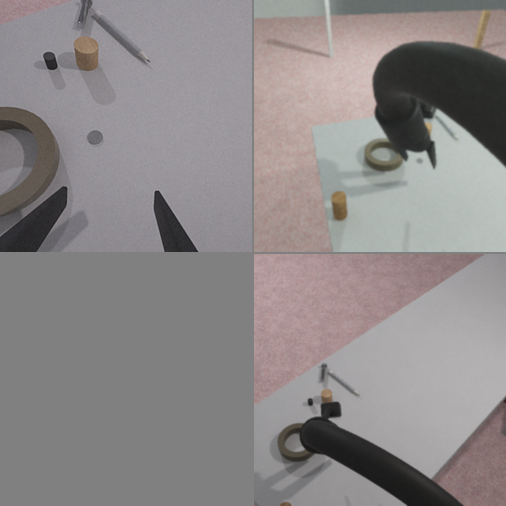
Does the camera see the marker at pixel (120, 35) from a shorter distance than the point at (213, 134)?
no
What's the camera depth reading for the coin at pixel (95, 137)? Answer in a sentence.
The camera is 206 mm from the coin at pixel (95, 137).
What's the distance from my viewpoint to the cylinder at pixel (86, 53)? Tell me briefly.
219 mm or so.
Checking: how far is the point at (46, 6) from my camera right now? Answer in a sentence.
It's about 1183 mm away.
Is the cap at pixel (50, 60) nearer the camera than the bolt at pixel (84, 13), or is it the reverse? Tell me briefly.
Should be the cap.
